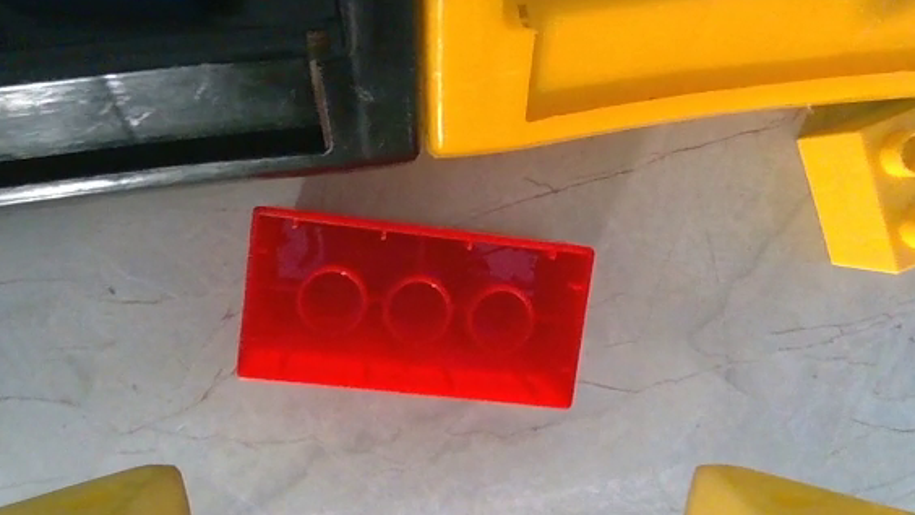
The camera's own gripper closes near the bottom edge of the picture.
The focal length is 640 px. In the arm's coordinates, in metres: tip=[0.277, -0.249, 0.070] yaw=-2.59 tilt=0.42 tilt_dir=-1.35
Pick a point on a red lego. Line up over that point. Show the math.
Red lego: at (356, 302)
Spot straight below the gripper: (403, 404)
Offset right in the image ≈ -0.011 m
Offset up in the image ≈ 0.027 m
Image right, in the arm's axes = (cos(yaw), sin(yaw)) = (cos(-2.59), sin(-2.59)) = (-0.852, -0.524)
Image up, in the arm's axes = (-sin(yaw), cos(yaw)) = (0.524, -0.852)
Move = offset right × image right + offset up × image up = -0.011 × (-0.852, -0.524) + 0.027 × (0.524, -0.852) = (0.024, -0.017) m
New position = tip + move = (0.277, -0.249) + (0.024, -0.017) = (0.301, -0.266) m
Distance to move = √(0.024² + (-0.017)²) = 0.029 m
Already lined up (within 0.02 m)? 0.029 ≥ 0.02, so no
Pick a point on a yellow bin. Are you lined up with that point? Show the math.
Yellow bin: at (588, 13)
Spot straight below the gripper: (403, 404)
Offset right in the image ≈ 0.023 m
Offset up in the image ≈ 0.072 m
Image right, in the arm's axes = (cos(yaw), sin(yaw)) = (cos(-2.59), sin(-2.59)) = (-0.852, -0.524)
Image up, in the arm's axes = (-sin(yaw), cos(yaw)) = (0.524, -0.852)
Move = offset right × image right + offset up × image up = 0.023 × (-0.852, -0.524) + 0.072 × (0.524, -0.852) = (0.018, -0.073) m
New position = tip + move = (0.277, -0.249) + (0.018, -0.073) = (0.295, -0.322) m
Distance to move = √(0.018² + (-0.073)²) = 0.075 m
Lined up (within 0.02 m)? 0.075 ≥ 0.02, so no
